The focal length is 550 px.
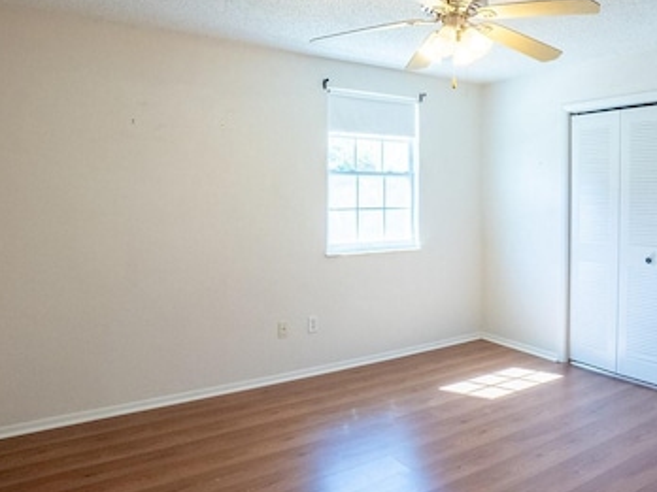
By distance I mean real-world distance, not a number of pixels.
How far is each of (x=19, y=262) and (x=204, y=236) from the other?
1.05 m

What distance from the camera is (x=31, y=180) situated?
3.44m

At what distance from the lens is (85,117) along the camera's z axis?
354 cm

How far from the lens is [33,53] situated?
338cm

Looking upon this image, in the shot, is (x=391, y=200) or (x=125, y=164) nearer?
(x=125, y=164)

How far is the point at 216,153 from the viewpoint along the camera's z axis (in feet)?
12.9

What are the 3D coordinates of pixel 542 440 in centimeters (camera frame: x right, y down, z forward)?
(122, 110, 310)

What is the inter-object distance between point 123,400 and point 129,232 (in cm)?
106

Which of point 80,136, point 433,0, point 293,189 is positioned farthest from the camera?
point 293,189

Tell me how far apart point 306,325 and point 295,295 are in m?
0.26

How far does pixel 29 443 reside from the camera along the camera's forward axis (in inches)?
134

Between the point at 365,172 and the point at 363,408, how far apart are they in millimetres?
1875

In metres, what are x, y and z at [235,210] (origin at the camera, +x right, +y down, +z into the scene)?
(-0.63, -0.27, 4.02)

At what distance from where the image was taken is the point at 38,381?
140 inches

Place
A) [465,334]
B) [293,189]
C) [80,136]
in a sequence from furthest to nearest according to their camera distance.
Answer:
1. [465,334]
2. [293,189]
3. [80,136]

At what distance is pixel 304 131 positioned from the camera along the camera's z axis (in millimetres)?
4205

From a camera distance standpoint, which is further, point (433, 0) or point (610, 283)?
point (610, 283)

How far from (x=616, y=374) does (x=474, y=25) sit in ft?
10.1

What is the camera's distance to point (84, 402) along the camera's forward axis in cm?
369

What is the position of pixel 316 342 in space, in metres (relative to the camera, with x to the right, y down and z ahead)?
(-0.07, 0.73, 4.41)

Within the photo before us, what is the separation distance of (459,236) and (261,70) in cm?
233

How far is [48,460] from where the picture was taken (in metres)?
3.18

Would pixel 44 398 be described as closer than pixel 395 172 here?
Yes
